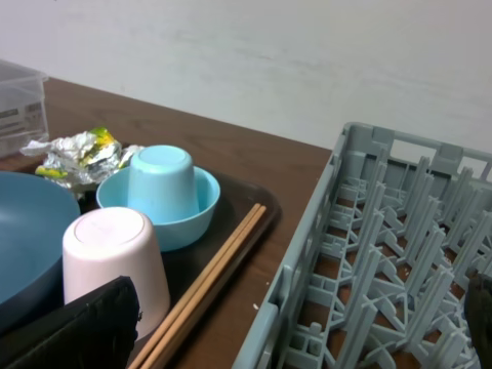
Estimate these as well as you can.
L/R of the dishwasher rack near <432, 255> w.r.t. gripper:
right
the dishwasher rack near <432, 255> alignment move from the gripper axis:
12.5cm right and 11.5cm down
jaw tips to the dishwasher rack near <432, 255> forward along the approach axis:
17.8cm
